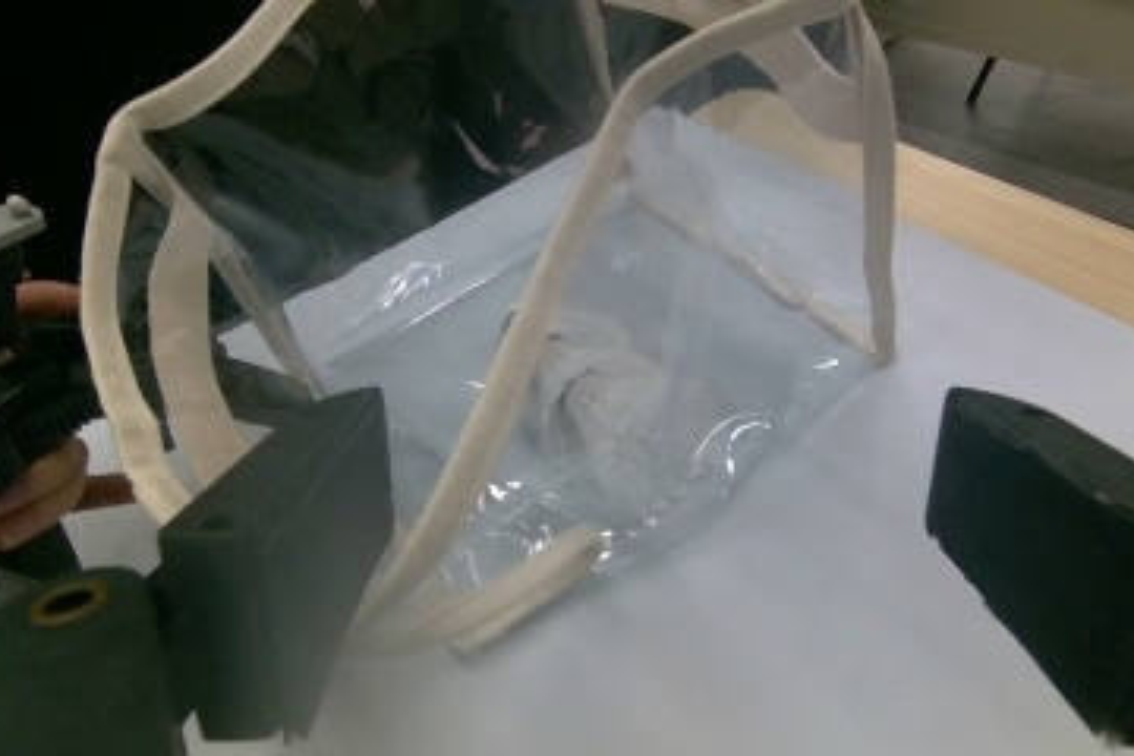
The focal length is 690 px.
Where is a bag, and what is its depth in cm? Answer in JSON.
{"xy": [530, 209], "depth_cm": 46.8}
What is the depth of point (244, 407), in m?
0.24
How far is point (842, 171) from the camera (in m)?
0.46
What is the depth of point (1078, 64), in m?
1.26
